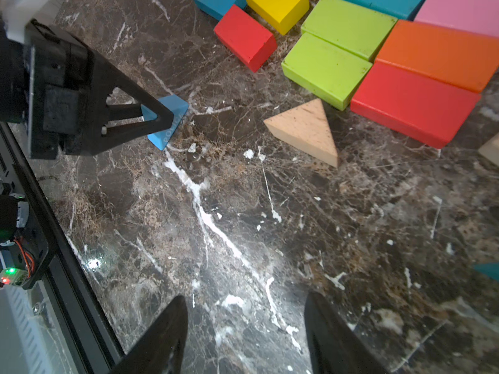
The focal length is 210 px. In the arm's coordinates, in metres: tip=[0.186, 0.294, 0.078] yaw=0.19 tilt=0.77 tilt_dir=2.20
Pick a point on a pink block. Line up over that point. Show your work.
Pink block: at (461, 13)
Going straight down, the gripper lands at: (283, 278)
Offset right in the picture ≈ 0.119 m
Offset up in the picture ≈ 0.151 m
Picture right, in the arm's axes = (cos(yaw), sin(yaw)) = (cos(0.19), sin(0.19)) = (0.982, 0.189)
Picture up, in the arm's axes = (-sin(yaw), cos(yaw)) = (-0.189, 0.982)
Move = offset right × picture right + offset up × picture up = 0.119 × (0.982, 0.189) + 0.151 × (-0.189, 0.982) = (0.088, 0.171) m
New position = tip + move = (0.186, 0.294) + (0.088, 0.171) = (0.274, 0.465) m
Length of the move = √(0.088² + 0.171²) = 0.192 m
Lined up before moving (within 0.02 m)? 0.192 ≥ 0.02, so no
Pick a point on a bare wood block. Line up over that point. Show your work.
Bare wood block: at (299, 126)
Going straight down, the gripper lands at: (283, 278)
Offset right in the picture ≈ 0.021 m
Offset up in the picture ≈ 0.095 m
Picture right, in the arm's axes = (cos(yaw), sin(yaw)) = (cos(0.19), sin(0.19)) = (0.982, 0.189)
Picture up, in the arm's axes = (-sin(yaw), cos(yaw)) = (-0.189, 0.982)
Move = offset right × picture right + offset up × picture up = 0.021 × (0.982, 0.189) + 0.095 × (-0.189, 0.982) = (0.003, 0.097) m
New position = tip + move = (0.186, 0.294) + (0.003, 0.097) = (0.189, 0.391) m
Length of the move = √(0.003² + 0.097²) = 0.097 m
Lined up before moving (within 0.02 m)? 0.097 ≥ 0.02, so no
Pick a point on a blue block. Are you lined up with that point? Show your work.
Blue block: at (178, 103)
Going straight down, the gripper lands at: (283, 278)
Offset right in the picture ≈ -0.107 m
Offset up in the picture ≈ 0.157 m
Picture right, in the arm's axes = (cos(yaw), sin(yaw)) = (cos(0.19), sin(0.19)) = (0.982, 0.189)
Picture up, in the arm's axes = (-sin(yaw), cos(yaw)) = (-0.189, 0.982)
Move = offset right × picture right + offset up × picture up = -0.107 × (0.982, 0.189) + 0.157 × (-0.189, 0.982) = (-0.135, 0.134) m
New position = tip + move = (0.186, 0.294) + (-0.135, 0.134) = (0.051, 0.428) m
Length of the move = √((-0.135)² + 0.134²) = 0.190 m
Lined up (within 0.02 m)? 0.190 ≥ 0.02, so no
